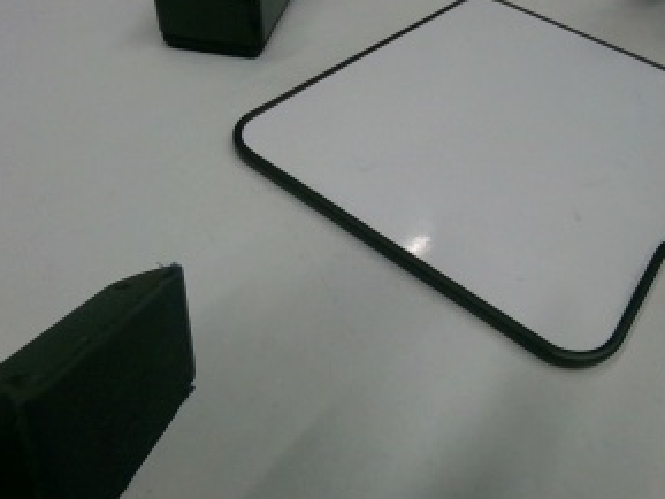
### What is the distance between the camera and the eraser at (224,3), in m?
About 0.228 metres

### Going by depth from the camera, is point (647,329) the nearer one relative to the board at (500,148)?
Yep

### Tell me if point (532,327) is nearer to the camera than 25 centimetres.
Yep

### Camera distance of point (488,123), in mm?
About 215 millimetres

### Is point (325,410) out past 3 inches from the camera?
Yep

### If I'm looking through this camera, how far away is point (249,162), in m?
About 0.194 metres

